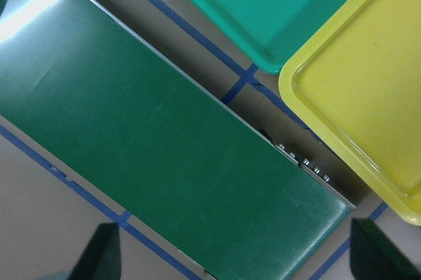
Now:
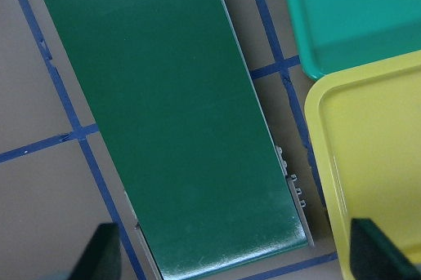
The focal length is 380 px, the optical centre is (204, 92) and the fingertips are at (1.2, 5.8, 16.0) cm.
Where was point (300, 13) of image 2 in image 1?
[234, 30]
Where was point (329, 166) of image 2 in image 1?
[334, 135]
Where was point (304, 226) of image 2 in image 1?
[339, 197]
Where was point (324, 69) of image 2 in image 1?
[278, 62]
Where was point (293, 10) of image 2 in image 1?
[226, 31]
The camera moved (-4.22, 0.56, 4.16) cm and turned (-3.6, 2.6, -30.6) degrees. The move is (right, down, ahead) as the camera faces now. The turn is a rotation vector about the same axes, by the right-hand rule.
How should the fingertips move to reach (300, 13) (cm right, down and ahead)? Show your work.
Match in image 1: (234, 30)
Lens distortion: small
Without the rotation = (234, 30) rotated by (3.6, -2.6, 30.6) degrees = (252, 26)
Parallax in x = 252 - 300 = -48 px
Pixels from centre = 252 - 204 = 48 px
Depth = (focal length * move right - pixels from centre * move ahead) / parallax = (380 * (-4.22) - 48 * 4.16) / (-48) = (-1603.6 - 199.68) / (-48) = -1803.28 / (-48) = 37.6 cm
Right of the camera = (x - centre x) * depth / focal length = (300 - 204) * 37.6 / 380 = 9.5 cm
Down from the camera = (y - centre y) * depth / focal length = (13 - 92) * 37.6 / 380 = -7.8 cm
Offset = (right, down, depth) - fingertips = (9.5, -7.8, 37.6) - (1.2, 5.8, 16.0) = (8.3, -13.6, 21.6) cm
Between the fingers? no
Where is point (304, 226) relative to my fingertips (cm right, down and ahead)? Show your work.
Match in image 1: (339, 197)
Lens distortion: small
Without the rotation = (339, 197) rotated by (3.6, -2.6, 30.6) degrees = (255, 219)
Parallax in x = 255 - 304 = -49 px
Pixels from centre = 255 - 204 = 51 px
Depth = (focal length * move right - pixels from centre * move ahead) / parallax = (380 * (-4.22) - 51 * 4.16) / (-49) = (-1603.6 - 212.16) / (-49) = -1815.76 / (-49) = 37.1 cm
Right of the camera = (x - centre x) * depth / focal length = (304 - 204) * 37.1 / 380 = 9.8 cm
Down from the camera = (y - centre y) * depth / focal length = (226 - 92) * 37.1 / 380 = 13.1 cm
Offset = (right, down, depth) - fingertips = (9.8, 13.1, 37.1) - (1.2, 5.8, 16.0) = (8.6, 7.3, 21.1) cm
Between the fingers? no
